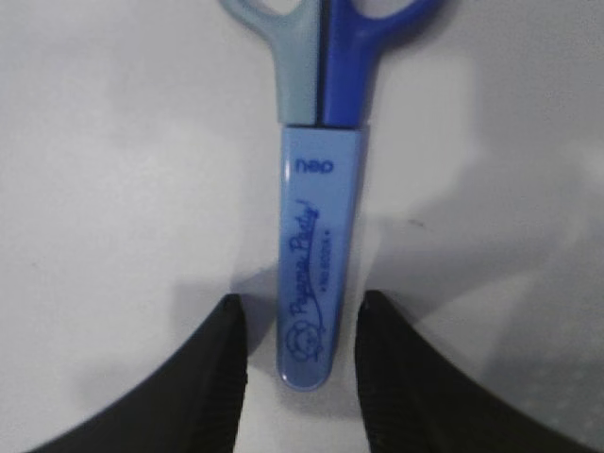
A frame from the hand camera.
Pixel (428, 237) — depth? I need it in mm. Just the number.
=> 115
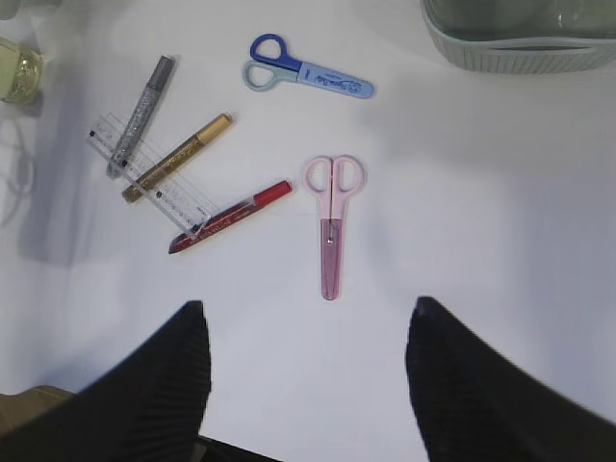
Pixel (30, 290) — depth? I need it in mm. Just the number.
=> 507
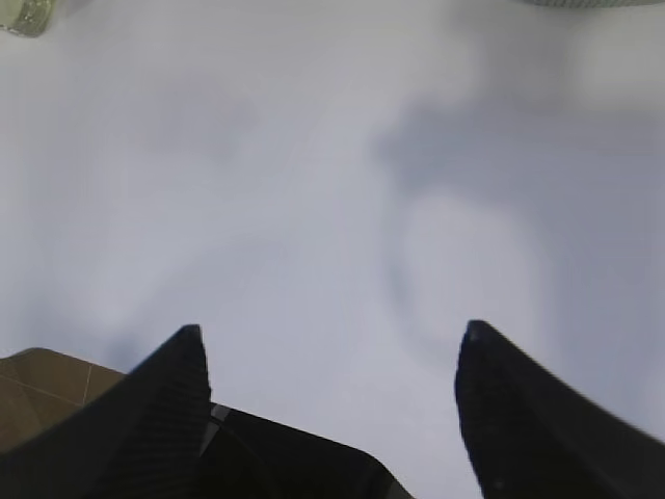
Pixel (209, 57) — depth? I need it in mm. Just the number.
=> 443
